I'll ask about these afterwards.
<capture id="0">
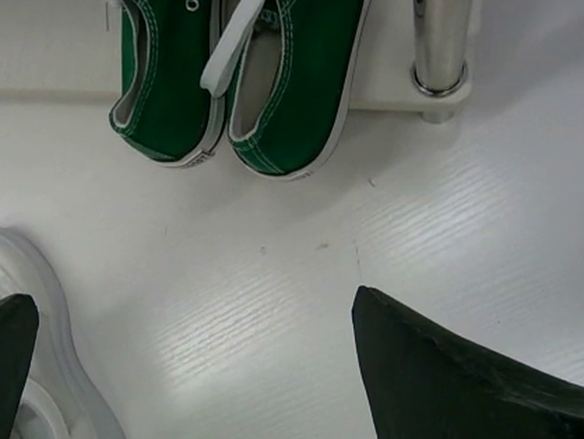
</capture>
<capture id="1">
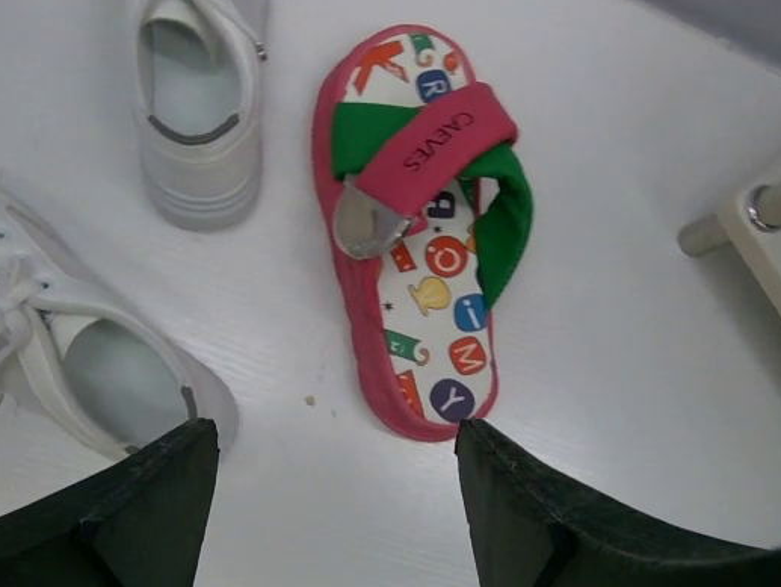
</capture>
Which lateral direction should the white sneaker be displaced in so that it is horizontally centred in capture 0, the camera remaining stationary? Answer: right
